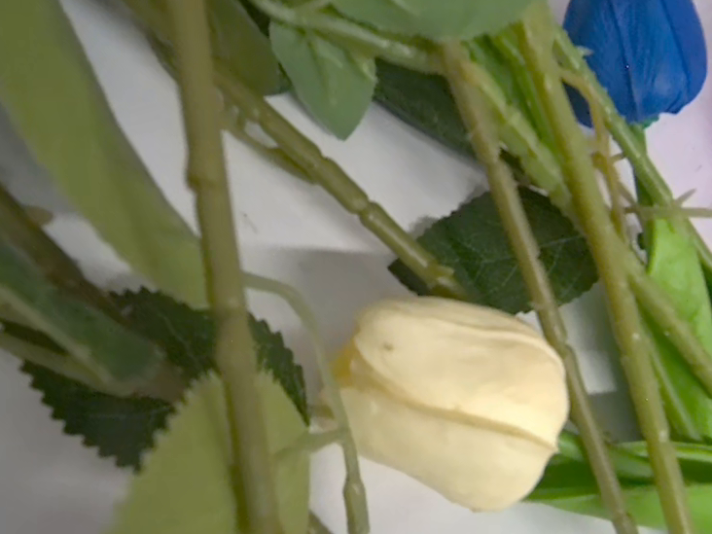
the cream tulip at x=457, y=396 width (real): 4.0 centimeters
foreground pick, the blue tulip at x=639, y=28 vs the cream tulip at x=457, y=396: The cream tulip
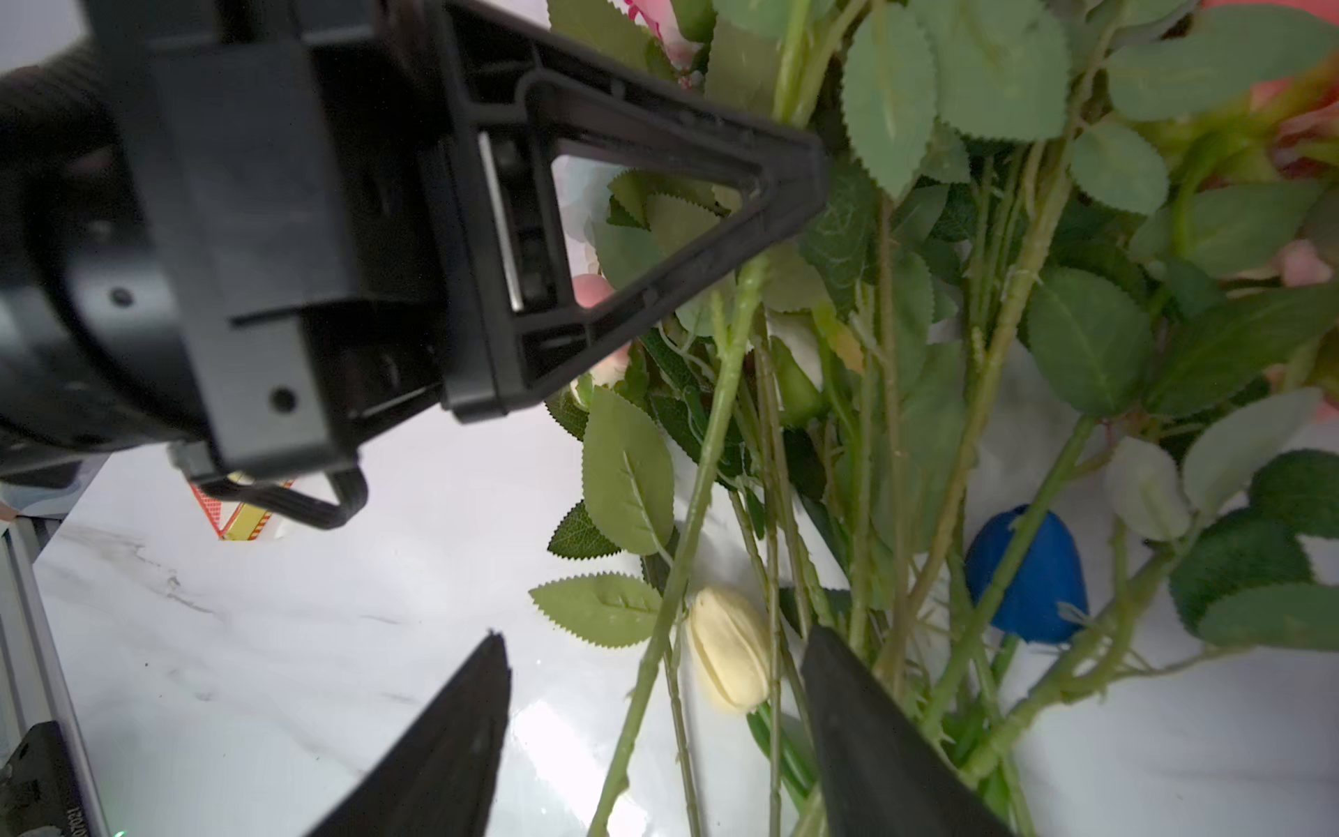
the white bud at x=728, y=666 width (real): 3.0 centimeters
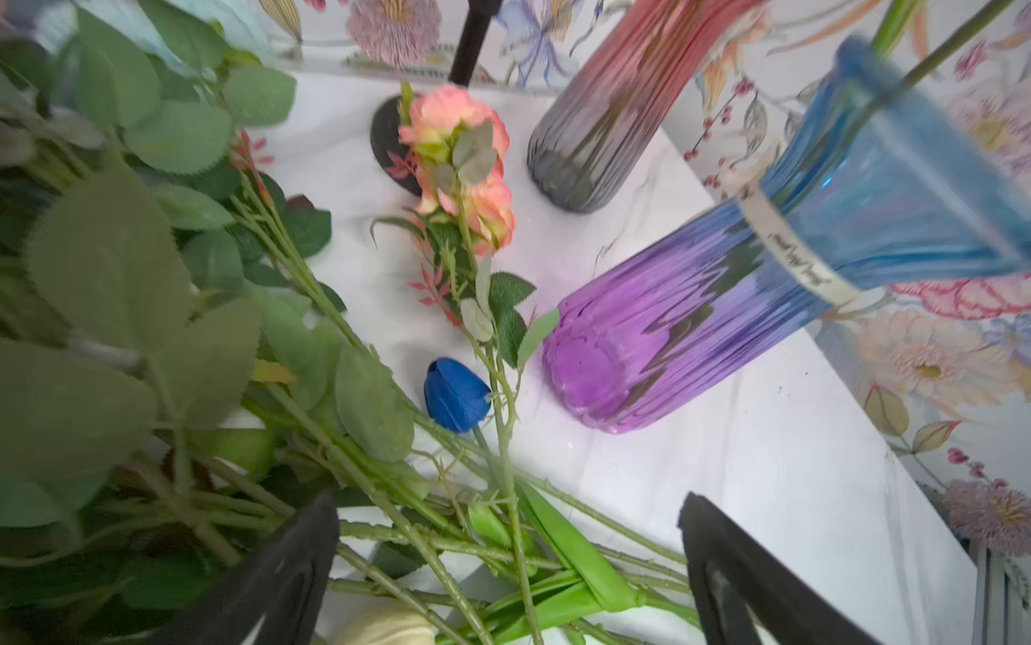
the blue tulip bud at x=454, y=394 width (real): 4.1 centimeters
